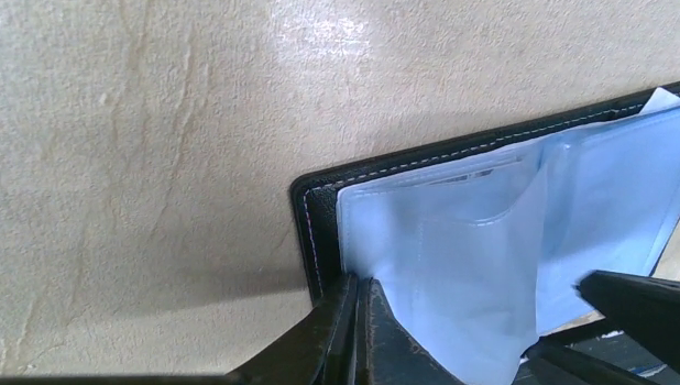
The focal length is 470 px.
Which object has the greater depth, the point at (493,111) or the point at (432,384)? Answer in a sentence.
The point at (493,111) is further.
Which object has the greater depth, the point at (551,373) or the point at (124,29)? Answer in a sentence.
The point at (551,373) is further.
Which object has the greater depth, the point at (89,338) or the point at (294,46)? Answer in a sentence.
The point at (89,338) is further.
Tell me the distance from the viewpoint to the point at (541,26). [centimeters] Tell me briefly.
Maybe 11.6 centimeters.
